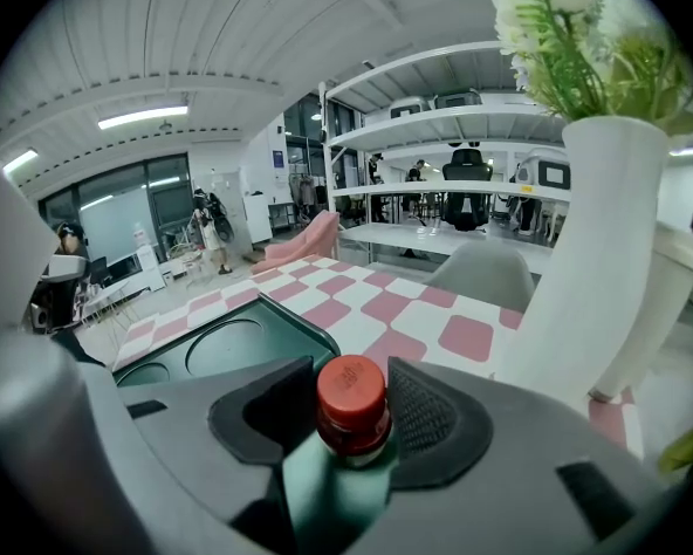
Measure the surface at (x=301, y=176) to the surface at (x=239, y=241), straight line.
2584 mm.
How far is the surface at (x=244, y=314) from where the picture was taken?
188 mm.
I'm trying to figure out if the surface at (x=450, y=313) or the surface at (x=315, y=340) is closer to the camera. Which?
The surface at (x=315, y=340).
I need to know which of the surface at (x=239, y=241) and the surface at (x=345, y=323) is farther from the camera.
The surface at (x=239, y=241).
